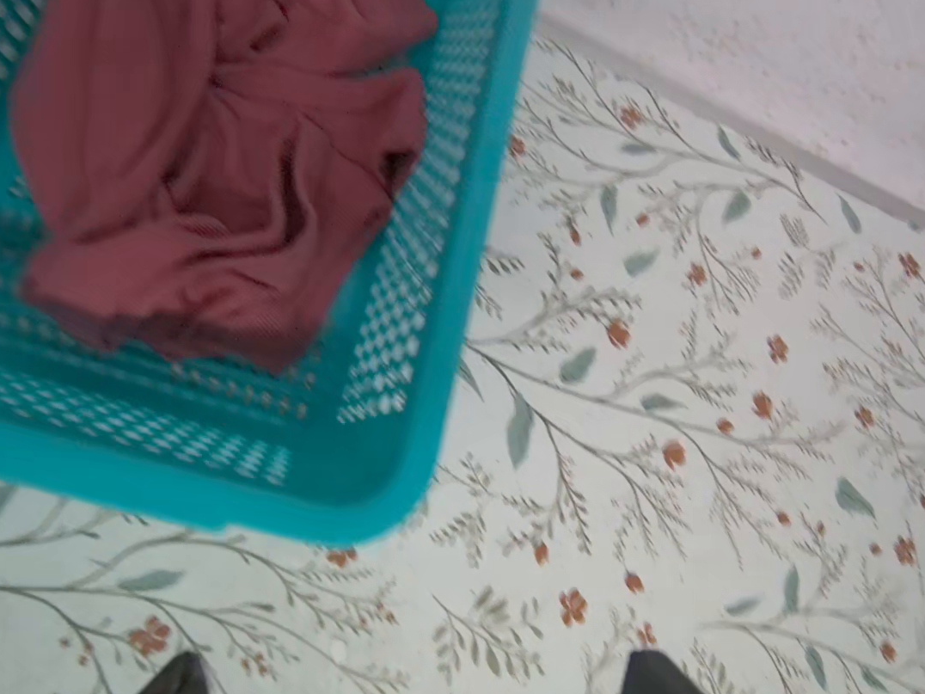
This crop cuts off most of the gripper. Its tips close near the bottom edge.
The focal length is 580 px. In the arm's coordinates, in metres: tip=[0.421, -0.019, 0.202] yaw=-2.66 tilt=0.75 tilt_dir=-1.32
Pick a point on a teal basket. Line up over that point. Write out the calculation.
Teal basket: at (6, 462)
Spot straight below the gripper: (340, 578)
Gap right in the image ≈ -0.107 m
Gap up in the image ≈ 0.042 m
Image right, in the arm's axes = (cos(yaw), sin(yaw)) = (cos(-2.66), sin(-2.66)) = (-0.886, -0.463)
Image up, in the arm's axes = (-sin(yaw), cos(yaw)) = (0.463, -0.886)
Move = gap right * image right + gap up * image up = -0.107 * (-0.886, -0.463) + 0.042 * (0.463, -0.886) = (0.114, 0.012) m
Goal = tip + move = (0.421, -0.019) + (0.114, 0.012) = (0.535, -0.007) m
Distance to move = sqrt(0.114^2 + 0.012^2) = 0.115 m
Lined up before the move (within 0.02 m)? 0.115 >= 0.02, so no
